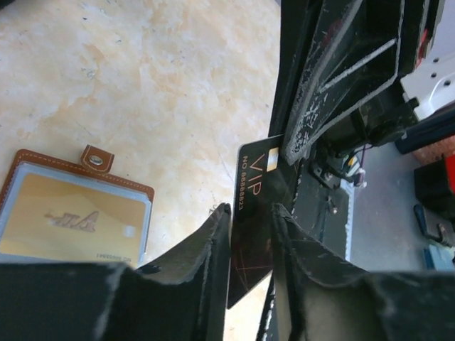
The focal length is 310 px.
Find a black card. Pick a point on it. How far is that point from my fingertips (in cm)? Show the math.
Where the fingertips would meet: at (250, 210), depth ~ 14.9 cm
Black card: at (266, 177), depth ~ 14.1 cm
Ahead = object depth - fingertip depth = 14.1 - 14.9 = -0.8 cm
Right of the fingertips ~ 0.8 cm
Down from the fingertips ~ -1.6 cm
Distance = sqrt(ahead**2 + right**2 + down**2) = sqrt((-0.8)**2 + 0.8**2 + (-1.6)**2) = 2.0 cm
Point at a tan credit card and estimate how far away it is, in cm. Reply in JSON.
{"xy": [75, 223], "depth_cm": 21.2}
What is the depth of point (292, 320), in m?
0.079
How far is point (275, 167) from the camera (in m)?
0.145
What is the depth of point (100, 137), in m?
0.261
